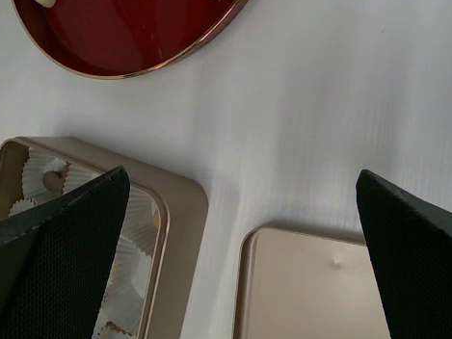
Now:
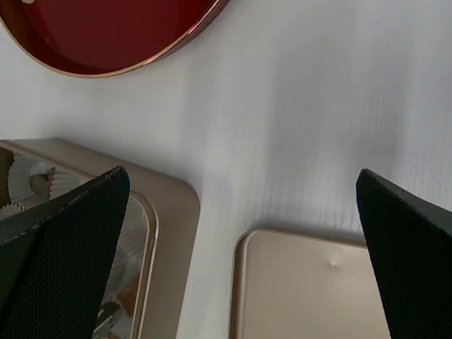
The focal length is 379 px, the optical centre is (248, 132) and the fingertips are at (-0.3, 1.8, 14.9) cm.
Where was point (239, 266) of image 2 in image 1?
[245, 262]
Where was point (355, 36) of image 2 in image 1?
[360, 44]
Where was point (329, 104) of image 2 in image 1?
[333, 109]
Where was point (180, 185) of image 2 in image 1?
[188, 183]
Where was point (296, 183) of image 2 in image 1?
[302, 184]
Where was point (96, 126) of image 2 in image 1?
[109, 126]
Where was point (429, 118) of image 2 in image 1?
[429, 124]
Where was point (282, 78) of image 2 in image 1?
[290, 84]
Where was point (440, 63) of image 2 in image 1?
[441, 71]
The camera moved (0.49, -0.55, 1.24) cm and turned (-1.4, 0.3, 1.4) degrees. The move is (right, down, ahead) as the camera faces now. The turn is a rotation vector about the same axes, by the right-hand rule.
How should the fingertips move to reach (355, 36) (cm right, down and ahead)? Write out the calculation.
Same point in image 1: (360, 44)
Lens distortion: small
Without the rotation = (360, 44) rotated by (1.4, -0.3, -1.4) degrees = (356, 32)
Parallax in y = 32 - 36 = -4 px, too small to triangulate
Depth ≈ 24.5 cm
Right of the camera = (x - centre x) × depth / focal length = (355 - 248) × 24.5 / 379 = 6.9 cm
Down from the camera = (y - centre y) × depth / focal length = (36 - 132) × 24.5 / 379 = -6.2 cm
From the fingertips = (right, down, depth) - fingertips = (6.9, -6.2, 24.5) - (-0.3, 1.8, 14.9) = (7.2, -8.0, 9.6) cm
Would closing now pinch that exact spot? no
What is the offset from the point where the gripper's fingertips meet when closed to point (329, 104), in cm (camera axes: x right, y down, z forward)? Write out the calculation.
Same point in image 1: (333, 109)
Lens distortion: small
Without the rotation = (333, 109) rotated by (1.4, -0.3, -1.4) degrees = (330, 98)
Parallax in y = 98 - 104 = -6 px, too small to triangulate
Depth ≈ 25.3 cm
Right of the camera = (x - centre x) × depth / focal length = (329 - 248) × 25.3 / 379 = 5.4 cm
Down from the camera = (y - centre y) × depth / focal length = (104 - 132) × 25.3 / 379 = -1.9 cm
From the fingertips = (right, down, depth) - fingertips = (5.4, -1.9, 25.3) - (-0.3, 1.8, 14.9) = (5.7, -3.7, 10.4) cm
Would closing now pinch that exact spot? no
